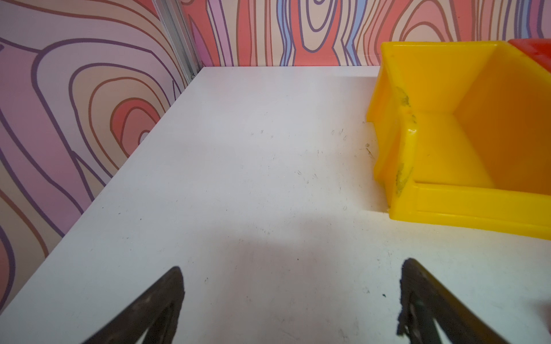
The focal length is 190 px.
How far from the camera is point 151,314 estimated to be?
6.4 centimetres

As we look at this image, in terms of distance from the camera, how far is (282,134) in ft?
0.85

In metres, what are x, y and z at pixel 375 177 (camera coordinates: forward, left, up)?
(0.201, -0.103, -0.008)

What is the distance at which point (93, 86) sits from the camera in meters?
0.27

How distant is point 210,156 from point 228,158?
25mm

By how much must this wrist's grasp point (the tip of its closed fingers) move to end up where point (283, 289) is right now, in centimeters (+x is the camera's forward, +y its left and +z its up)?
(5.6, -0.6, -3.7)

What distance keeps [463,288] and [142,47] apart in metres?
0.50

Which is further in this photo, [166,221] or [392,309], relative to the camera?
[166,221]

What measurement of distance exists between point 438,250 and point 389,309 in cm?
6.3

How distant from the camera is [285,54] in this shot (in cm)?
40.3

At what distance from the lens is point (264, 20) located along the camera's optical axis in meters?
0.37

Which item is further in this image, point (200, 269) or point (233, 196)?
point (233, 196)

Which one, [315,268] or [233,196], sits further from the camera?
[233,196]

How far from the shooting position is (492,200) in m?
0.14

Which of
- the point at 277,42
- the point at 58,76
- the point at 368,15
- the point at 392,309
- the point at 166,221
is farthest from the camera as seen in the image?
the point at 277,42

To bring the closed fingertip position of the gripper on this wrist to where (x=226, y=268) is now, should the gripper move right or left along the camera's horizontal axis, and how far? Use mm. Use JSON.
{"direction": "left", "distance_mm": 42}

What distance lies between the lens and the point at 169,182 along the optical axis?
22.7 cm

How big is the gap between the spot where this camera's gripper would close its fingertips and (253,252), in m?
0.08

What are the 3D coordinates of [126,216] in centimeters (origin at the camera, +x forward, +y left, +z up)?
(20.5, 15.9, -4.7)

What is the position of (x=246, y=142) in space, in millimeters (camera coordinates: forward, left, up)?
(257, 41, 33)

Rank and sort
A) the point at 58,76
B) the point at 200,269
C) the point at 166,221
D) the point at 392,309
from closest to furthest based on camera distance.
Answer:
1. the point at 392,309
2. the point at 200,269
3. the point at 166,221
4. the point at 58,76

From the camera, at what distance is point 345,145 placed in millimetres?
237

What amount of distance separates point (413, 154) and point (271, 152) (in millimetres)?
146

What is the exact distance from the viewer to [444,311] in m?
0.06

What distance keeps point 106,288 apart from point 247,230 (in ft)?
0.41

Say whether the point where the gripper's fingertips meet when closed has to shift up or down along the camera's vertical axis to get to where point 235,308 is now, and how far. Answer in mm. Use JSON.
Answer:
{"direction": "down", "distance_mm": 48}

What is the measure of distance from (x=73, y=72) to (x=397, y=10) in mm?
487
